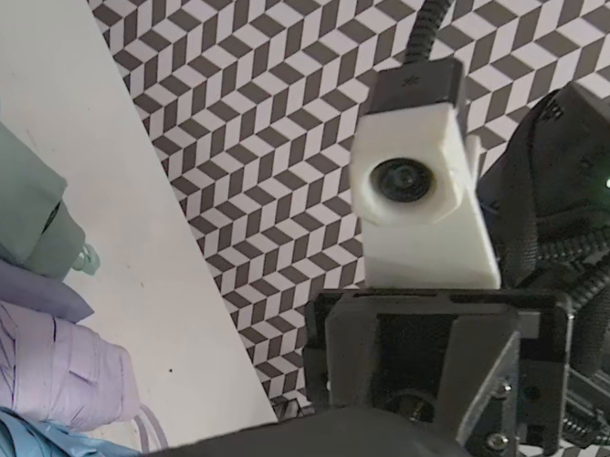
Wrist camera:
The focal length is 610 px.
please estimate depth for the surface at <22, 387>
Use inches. 11.5 in.
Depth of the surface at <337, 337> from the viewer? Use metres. 0.254 m.
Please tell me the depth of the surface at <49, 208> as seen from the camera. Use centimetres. 34.6 cm.
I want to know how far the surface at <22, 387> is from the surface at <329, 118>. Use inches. 19.3 in.
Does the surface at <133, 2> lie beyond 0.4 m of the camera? Yes.
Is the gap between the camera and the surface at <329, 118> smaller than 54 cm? No.
